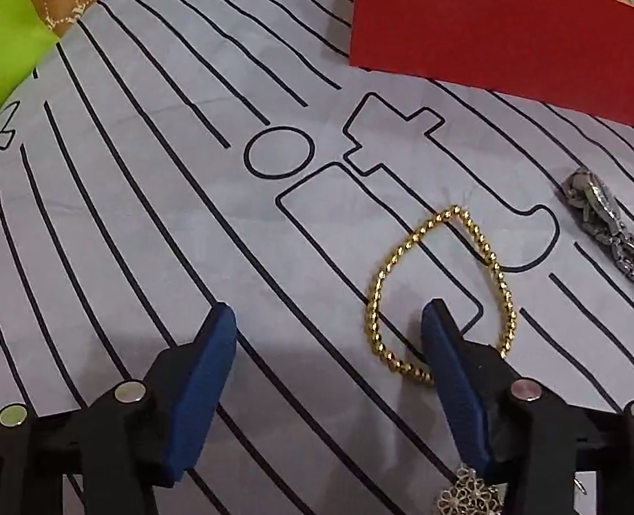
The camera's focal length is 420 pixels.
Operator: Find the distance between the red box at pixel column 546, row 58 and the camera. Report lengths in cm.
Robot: ~15 cm
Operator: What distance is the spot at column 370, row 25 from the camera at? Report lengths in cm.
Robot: ~15 cm
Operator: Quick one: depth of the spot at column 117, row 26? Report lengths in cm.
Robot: ~19 cm
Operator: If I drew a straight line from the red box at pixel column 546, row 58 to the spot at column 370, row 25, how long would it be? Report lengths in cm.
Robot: ~8 cm
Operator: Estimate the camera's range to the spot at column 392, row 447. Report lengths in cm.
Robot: ~11 cm
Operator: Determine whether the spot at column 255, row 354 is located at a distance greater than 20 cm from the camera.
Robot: No
